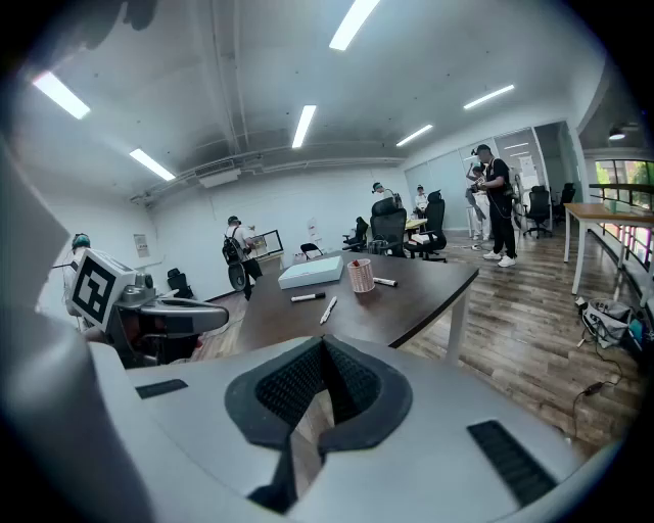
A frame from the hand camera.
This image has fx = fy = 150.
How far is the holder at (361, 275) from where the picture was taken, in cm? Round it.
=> Maybe 52 cm.
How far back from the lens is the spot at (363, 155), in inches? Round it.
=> It's roughly 166 in from the lens.
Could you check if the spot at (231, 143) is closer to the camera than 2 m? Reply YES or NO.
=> NO
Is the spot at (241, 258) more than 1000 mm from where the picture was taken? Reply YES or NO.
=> YES
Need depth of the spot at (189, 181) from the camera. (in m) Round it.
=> Somewhere near 2.92 m.
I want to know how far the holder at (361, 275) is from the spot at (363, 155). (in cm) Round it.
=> The distance is about 507 cm.
